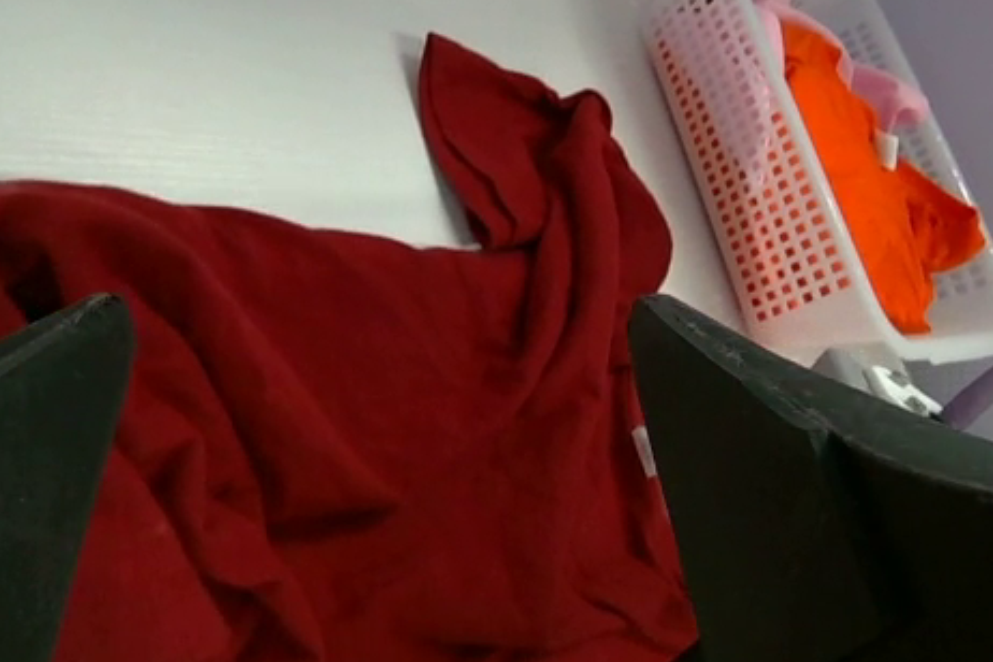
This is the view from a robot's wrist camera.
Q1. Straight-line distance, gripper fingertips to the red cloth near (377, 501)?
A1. 21 cm

